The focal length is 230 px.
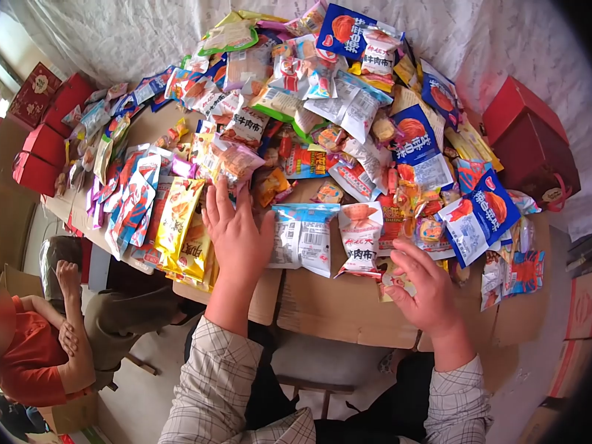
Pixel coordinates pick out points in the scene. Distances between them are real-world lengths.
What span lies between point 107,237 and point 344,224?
551 millimetres

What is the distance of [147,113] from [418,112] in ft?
2.36

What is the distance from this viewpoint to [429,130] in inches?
13.90

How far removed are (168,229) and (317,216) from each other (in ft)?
0.93

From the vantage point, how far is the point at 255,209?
1.333ft

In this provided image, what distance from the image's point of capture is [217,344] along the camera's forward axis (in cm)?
27.5

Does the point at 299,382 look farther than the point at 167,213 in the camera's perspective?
Yes

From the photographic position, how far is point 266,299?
0.39m

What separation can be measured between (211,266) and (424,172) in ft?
1.41

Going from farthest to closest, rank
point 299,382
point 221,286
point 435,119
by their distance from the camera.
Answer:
1. point 299,382
2. point 435,119
3. point 221,286

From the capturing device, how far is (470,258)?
1.057ft

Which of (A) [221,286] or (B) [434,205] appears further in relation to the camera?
(B) [434,205]

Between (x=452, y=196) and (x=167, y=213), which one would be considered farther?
(x=167, y=213)

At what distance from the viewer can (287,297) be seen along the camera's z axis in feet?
1.26

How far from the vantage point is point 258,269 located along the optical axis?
32.6 centimetres

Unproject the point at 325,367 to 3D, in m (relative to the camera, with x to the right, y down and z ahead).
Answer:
(0.122, 0.550, 0.729)

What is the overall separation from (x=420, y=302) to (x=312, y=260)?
0.17 metres

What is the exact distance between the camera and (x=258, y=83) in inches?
14.55

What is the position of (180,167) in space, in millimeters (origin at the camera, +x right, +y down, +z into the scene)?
(-236, -111, 417)

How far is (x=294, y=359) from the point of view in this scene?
0.74m

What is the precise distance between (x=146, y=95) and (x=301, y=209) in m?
0.60

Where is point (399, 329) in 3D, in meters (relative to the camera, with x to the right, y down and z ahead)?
(0.195, 0.200, 0.359)

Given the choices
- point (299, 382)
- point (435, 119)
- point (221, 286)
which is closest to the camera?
point (221, 286)
